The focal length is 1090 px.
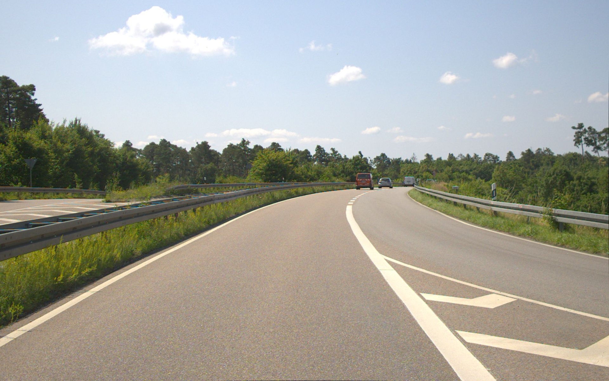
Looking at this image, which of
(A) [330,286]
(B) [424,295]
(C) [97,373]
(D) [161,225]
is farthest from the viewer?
(D) [161,225]

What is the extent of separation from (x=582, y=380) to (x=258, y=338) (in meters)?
3.05

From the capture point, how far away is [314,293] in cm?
1384

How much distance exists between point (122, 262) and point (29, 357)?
861 centimetres

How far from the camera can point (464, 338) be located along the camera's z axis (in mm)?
10075

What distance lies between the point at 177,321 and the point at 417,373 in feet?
11.5

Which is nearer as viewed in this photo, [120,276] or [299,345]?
[299,345]

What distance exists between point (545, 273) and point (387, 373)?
385 inches

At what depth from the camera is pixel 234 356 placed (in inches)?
352

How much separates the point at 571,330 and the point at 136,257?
995 cm

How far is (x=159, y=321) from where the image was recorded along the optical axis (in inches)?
431

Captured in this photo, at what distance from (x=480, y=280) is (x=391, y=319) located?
488 cm

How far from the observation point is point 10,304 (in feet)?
37.5

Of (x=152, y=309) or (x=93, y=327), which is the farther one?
(x=152, y=309)

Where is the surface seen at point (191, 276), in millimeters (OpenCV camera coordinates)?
(-1610, 1291, 15812)

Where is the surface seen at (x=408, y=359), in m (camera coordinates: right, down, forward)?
(0.87, 1.40, 8.89)

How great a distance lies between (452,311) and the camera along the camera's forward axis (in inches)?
473

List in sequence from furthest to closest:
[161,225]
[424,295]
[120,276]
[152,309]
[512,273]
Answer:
[161,225]
[512,273]
[120,276]
[424,295]
[152,309]

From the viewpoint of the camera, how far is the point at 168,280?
15154 millimetres

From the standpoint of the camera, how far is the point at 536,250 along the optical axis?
74.9ft

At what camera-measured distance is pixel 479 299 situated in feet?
43.3

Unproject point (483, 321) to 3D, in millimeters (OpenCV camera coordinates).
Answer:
(1886, 1390, 11322)

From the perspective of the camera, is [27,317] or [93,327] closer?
[93,327]
